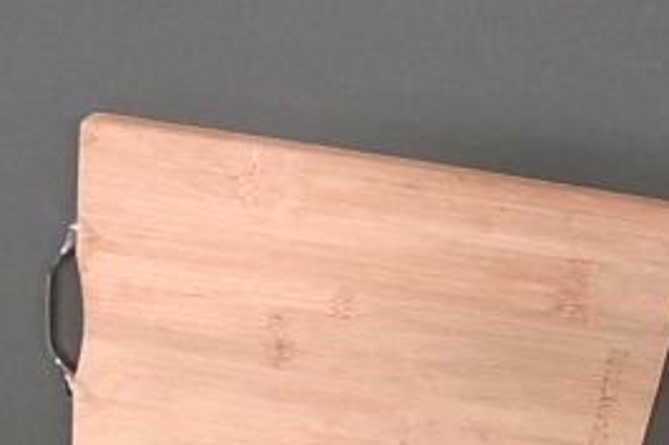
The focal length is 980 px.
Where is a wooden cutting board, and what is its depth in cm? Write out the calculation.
Location: (340, 343)
Edge pixels: (85, 305), (654, 392)
Span in the image = √((654 - 85)² + (392 - 305)²) = 576 px
True span ≈ 32.3 cm
Distance from the camera = focal length · true span / span in the image = 980 · 32.3 / 576 = 55.0 cm
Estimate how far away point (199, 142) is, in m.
0.511
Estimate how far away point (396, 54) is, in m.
0.502
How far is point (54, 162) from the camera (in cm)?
53.2
